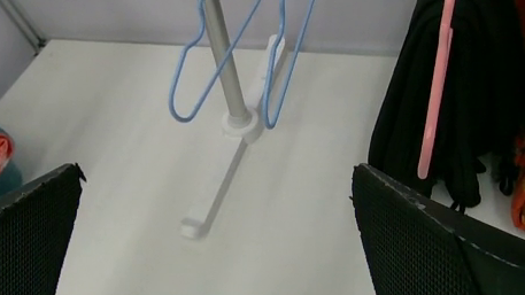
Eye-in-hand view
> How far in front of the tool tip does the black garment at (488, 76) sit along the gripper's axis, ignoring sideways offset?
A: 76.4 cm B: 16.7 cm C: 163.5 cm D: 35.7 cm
B
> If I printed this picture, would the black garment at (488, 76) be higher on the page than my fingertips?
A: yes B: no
A
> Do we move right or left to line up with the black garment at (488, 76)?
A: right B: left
A
